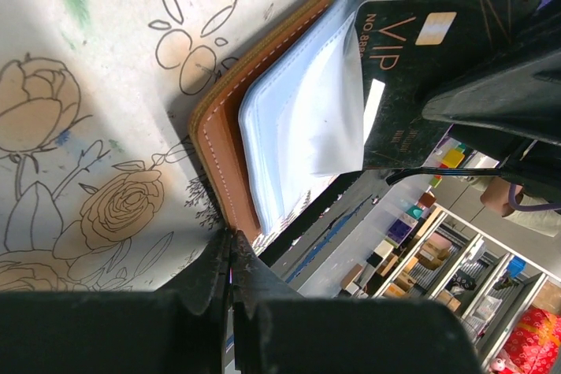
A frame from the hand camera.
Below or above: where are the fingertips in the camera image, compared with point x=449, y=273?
above
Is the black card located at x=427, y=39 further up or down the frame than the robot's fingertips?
up
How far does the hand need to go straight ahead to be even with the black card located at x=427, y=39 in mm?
33 millimetres
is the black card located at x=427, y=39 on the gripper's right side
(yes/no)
yes
